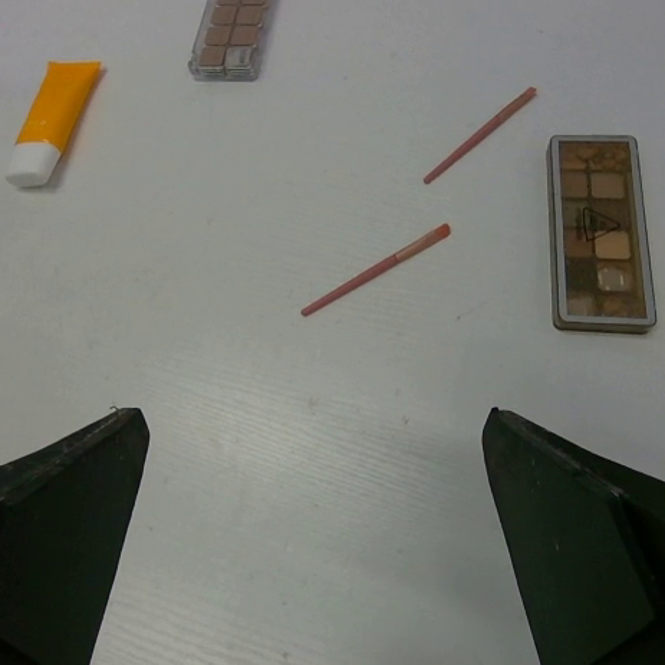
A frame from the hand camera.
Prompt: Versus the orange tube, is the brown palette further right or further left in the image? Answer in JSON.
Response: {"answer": "right"}

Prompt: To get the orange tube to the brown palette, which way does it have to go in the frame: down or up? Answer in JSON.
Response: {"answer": "down"}

